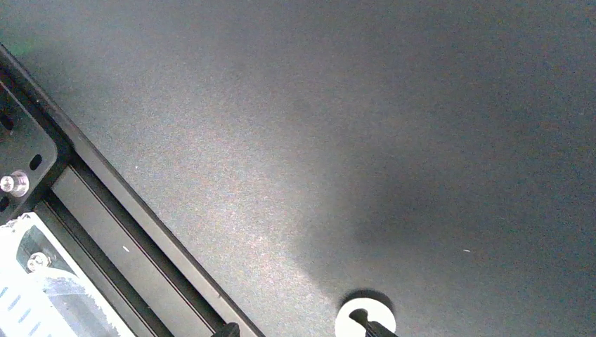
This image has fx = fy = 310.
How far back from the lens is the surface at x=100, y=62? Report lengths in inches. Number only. 7.2
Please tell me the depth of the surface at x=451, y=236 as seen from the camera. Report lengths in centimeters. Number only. 14.2
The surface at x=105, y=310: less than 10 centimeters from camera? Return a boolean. False
